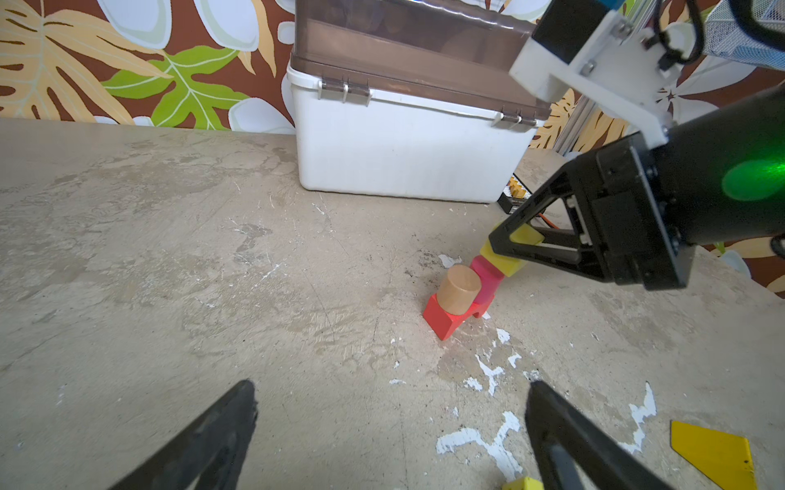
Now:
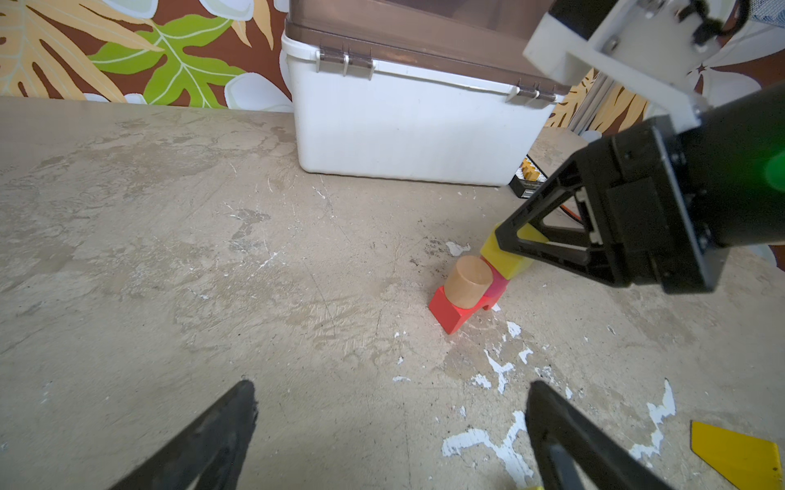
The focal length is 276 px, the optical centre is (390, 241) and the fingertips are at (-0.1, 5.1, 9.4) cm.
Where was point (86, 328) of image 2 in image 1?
[98, 335]
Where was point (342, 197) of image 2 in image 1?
[341, 213]
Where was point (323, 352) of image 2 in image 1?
[323, 356]
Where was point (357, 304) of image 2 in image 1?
[355, 312]
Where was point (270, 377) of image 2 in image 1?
[273, 380]
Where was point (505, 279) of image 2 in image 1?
[494, 286]
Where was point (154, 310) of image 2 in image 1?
[163, 318]
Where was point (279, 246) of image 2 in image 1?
[281, 258]
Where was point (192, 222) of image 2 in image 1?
[198, 236]
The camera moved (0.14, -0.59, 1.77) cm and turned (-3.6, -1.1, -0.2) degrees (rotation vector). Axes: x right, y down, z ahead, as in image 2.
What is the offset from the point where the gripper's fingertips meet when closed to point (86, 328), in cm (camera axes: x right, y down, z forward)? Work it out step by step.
Match in image 1: (98, 335)
Lens distortion: small
Without the rotation = (98, 335) rotated by (3.6, 1.1, 0.2) degrees = (114, 313)
Disparity in x = 114 - 86 = 28 px
Pixels from centre = 114 - 390 = -276 px
Depth = (focal length * move right - pixels from centre * move ahead) / disparity = (276 * 0.14 - (-276) * 1.77) / 28 = (38.64 - (-488.52)) / 28 = 527.16 / 28 = 18.8 cm
Right of the camera ~ -20.9 cm
Down from the camera ~ 5.6 cm
Offset = (right, down, depth) - fingertips = (-20.9, 5.6, 18.8) - (-0.1, 5.1, 9.4) = (-20.8, 0.5, 9.4) cm
Is that point where the fingertips would close? no
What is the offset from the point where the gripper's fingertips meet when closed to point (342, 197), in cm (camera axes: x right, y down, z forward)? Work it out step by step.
Match in image 1: (341, 213)
Lens distortion: small
Without the rotation = (341, 213) rotated by (3.6, 1.1, 0.2) degrees = (346, 195)
Disparity in x = 346 - 342 = 4 px, too small to triangulate
Depth ~ 33.6 cm
Right of the camera ~ -5.8 cm
Down from the camera ~ -5.1 cm
Offset = (right, down, depth) - fingertips = (-5.8, -5.1, 33.6) - (-0.1, 5.1, 9.4) = (-5.7, -10.2, 24.2) cm
Is that point where the fingertips would close? no
